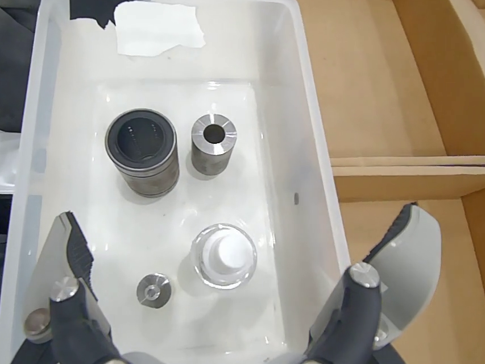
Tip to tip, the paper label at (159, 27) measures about 2.8 inches.
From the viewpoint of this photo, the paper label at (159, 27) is 9.1 inches away.
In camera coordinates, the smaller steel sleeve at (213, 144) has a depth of 8.8 inches.
